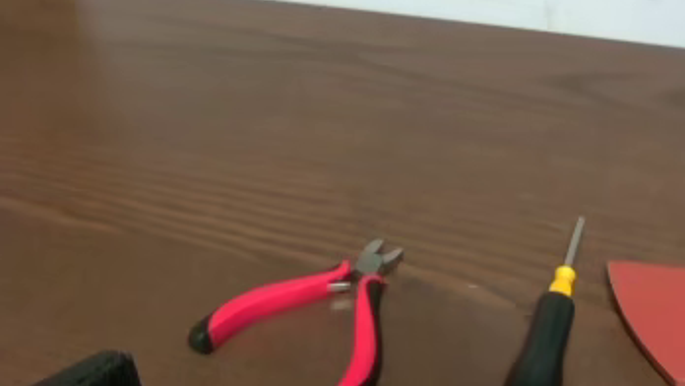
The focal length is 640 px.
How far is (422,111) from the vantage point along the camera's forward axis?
1.549ft

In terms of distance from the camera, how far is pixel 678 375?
25.5 centimetres

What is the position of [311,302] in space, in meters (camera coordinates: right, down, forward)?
(-0.013, 0.054, 0.327)

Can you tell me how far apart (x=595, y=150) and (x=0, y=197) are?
0.374 metres

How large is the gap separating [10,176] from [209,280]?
17.6cm

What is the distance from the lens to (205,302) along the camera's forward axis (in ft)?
1.099

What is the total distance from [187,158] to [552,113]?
0.257 m

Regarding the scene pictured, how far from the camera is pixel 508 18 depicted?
575 mm

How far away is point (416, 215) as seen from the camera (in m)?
0.374

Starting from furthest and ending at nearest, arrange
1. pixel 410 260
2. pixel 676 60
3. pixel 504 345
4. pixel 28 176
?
pixel 676 60
pixel 28 176
pixel 410 260
pixel 504 345

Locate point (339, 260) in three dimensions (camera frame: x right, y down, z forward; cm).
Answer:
(0.0, 3.6, 35.1)

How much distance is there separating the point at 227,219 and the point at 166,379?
0.363ft

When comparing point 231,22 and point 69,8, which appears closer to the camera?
point 231,22

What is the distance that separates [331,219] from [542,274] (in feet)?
0.411

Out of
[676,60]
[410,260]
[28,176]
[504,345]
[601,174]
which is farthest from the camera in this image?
[676,60]

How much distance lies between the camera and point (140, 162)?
1.456 feet

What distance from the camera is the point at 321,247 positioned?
0.361 meters

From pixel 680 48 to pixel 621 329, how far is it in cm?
35.1

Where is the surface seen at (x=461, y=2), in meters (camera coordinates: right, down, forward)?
(0.112, -0.179, 0.586)

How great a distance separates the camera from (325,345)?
304mm

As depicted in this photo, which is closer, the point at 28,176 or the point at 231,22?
the point at 28,176

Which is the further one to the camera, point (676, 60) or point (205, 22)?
point (205, 22)

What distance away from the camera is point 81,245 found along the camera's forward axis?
37.9cm
